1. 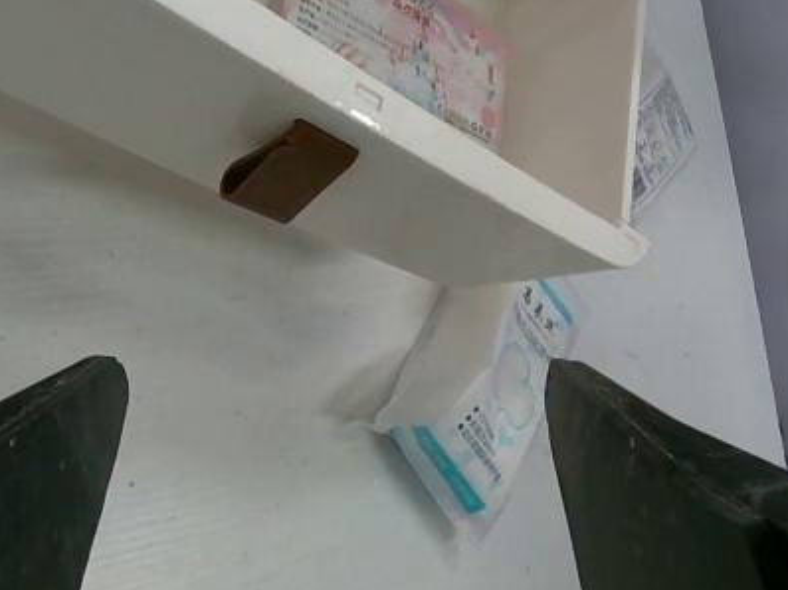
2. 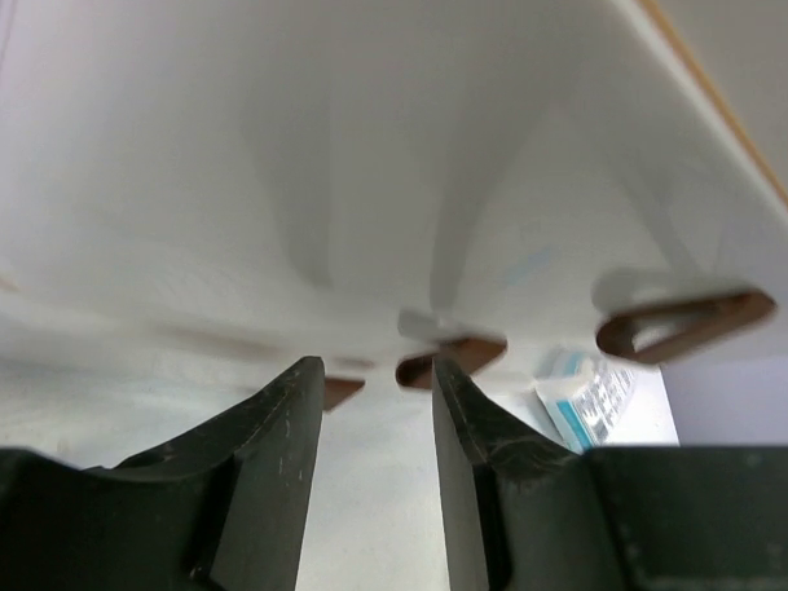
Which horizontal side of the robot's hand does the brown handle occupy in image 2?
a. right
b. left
a.
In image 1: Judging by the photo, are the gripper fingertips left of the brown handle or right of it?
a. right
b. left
a.
